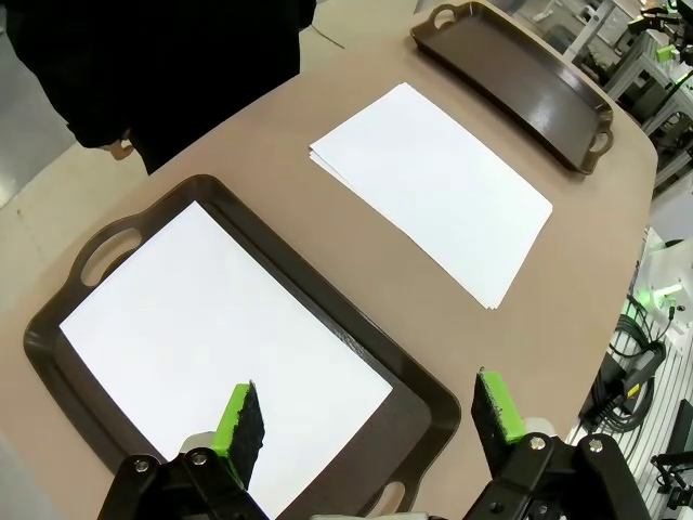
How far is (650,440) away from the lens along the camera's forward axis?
22.92 inches

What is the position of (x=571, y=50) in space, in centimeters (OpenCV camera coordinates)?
(119.8, -113.9, 161.4)

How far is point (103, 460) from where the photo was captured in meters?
0.286

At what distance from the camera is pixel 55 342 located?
329 mm

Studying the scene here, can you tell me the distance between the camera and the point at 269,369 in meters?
0.369

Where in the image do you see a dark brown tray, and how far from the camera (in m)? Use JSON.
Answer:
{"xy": [357, 337], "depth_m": 0.394}

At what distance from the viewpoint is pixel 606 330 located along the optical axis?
474 millimetres

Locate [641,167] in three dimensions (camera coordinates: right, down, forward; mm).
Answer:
(624, -206, 640)

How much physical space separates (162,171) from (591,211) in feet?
2.080

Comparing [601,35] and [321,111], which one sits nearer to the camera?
[321,111]

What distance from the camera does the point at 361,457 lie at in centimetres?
35.4

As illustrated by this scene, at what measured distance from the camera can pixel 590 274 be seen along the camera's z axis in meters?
0.502

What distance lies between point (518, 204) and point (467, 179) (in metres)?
0.085

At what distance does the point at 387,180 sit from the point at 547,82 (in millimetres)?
462

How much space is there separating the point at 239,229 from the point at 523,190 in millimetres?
399

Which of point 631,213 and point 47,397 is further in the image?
point 631,213

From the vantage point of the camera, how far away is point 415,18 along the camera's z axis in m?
0.629

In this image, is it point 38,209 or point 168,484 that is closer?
point 168,484
